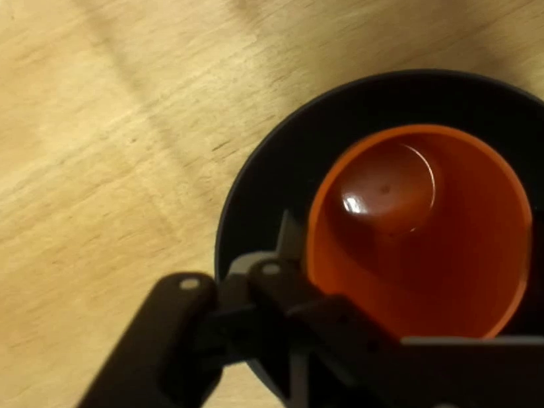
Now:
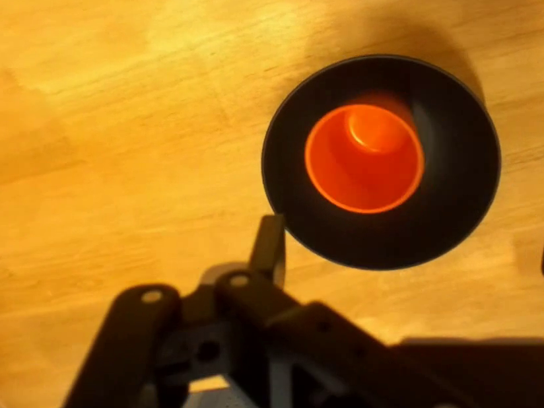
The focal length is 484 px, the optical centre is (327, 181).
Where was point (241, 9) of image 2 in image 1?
[164, 67]
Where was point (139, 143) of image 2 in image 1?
[55, 290]
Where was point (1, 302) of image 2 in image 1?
out of view
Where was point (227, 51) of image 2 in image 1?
[154, 132]
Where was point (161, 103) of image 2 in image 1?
[75, 226]
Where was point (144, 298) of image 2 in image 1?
on the gripper
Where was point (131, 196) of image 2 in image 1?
[55, 370]
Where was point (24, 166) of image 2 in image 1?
out of view
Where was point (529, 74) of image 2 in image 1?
out of view
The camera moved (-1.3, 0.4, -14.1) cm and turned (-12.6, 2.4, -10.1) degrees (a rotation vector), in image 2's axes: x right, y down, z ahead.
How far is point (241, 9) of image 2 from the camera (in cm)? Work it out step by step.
Same point in image 1: (164, 67)
Lens distortion: small
Without the rotation = (164, 67) rotated by (12.6, -2.4, 10.1) degrees = (160, -89)
Parallax in y = -89 − 9 = -98 px
Pixels from centre = -89 − 181 = -270 px
Depth = (focal length × move down − pixels from centre × move ahead) ÷ parallax = (484 × 0.4 − (-270) × (-14.1)) ÷ (-98) = (193.6 − 3807) ÷ (-98) = -3613.4 ÷ (-98) = 36.9 cm
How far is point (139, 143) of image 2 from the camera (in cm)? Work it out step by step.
Same point in image 1: (55, 290)
Lens distortion: small
Without the rotation = (55, 290) rotated by (12.6, -2.4, 10.1) degrees = (26, 132)
Parallax in x = 26 − 139 = -113 px
Pixels from centre = 26 − 327 = -301 px
Depth = (focal length × move right − pixels from centre × move ahead) ÷ parallax = (484 × (-1.3) − (-301) × (-14.1)) ÷ (-113) = (-629.2 − 4244.1) ÷ (-113) = -4873.3 ÷ (-113) = 43.1 cm
